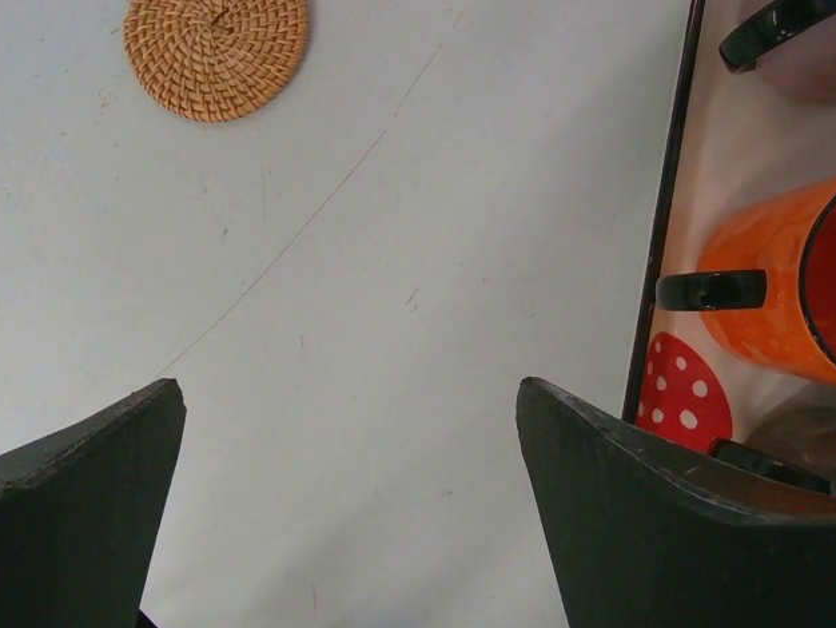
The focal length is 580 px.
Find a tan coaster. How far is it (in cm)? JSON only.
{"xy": [214, 50], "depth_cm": 30.2}
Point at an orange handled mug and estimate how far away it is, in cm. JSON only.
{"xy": [800, 286], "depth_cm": 20.1}
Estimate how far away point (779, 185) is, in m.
0.28
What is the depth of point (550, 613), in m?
0.30
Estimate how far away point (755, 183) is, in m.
0.28
